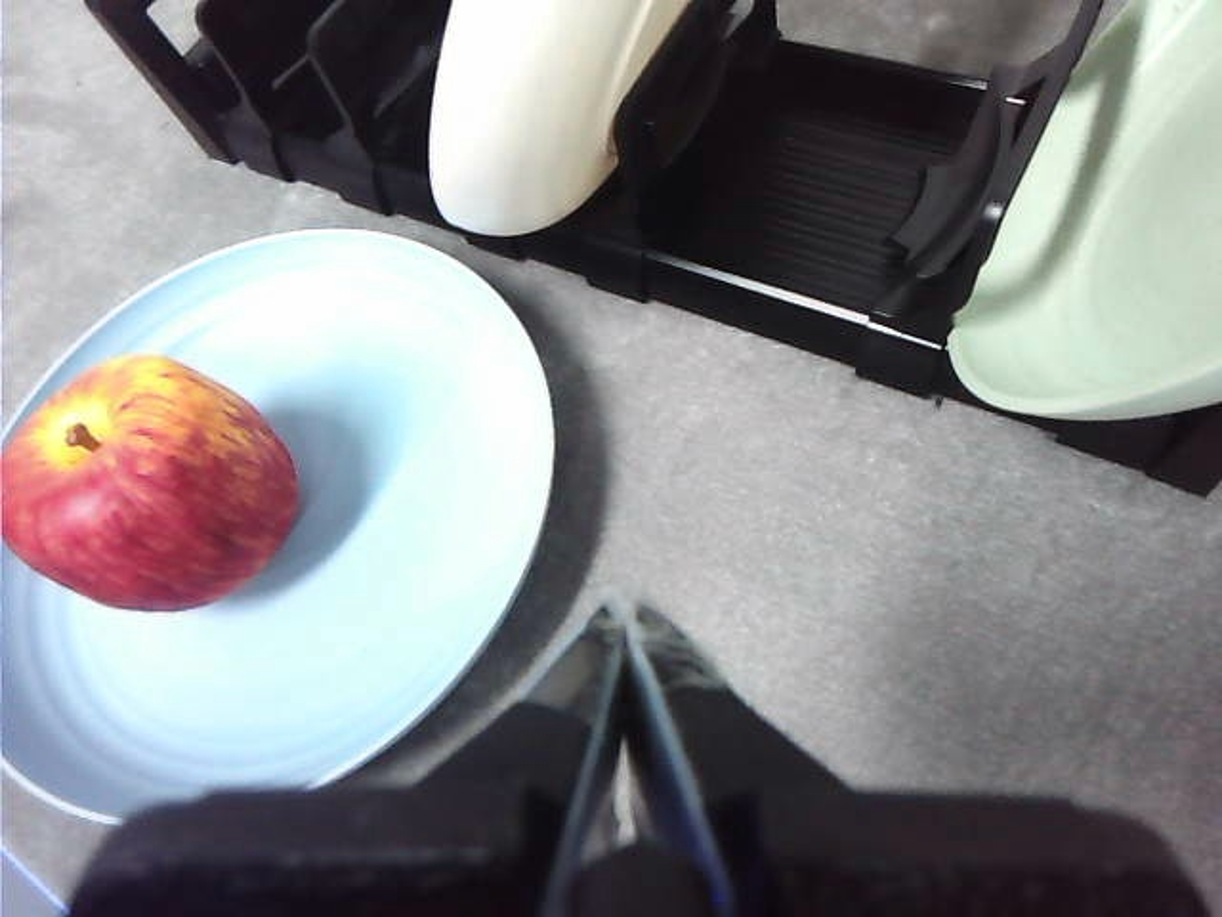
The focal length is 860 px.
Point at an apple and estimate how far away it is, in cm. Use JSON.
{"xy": [144, 484], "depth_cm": 22.0}
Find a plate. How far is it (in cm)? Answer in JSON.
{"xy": [384, 497], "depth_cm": 28.0}
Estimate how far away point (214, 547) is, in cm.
23.6
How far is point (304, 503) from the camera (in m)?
0.284
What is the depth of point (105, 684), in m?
0.262
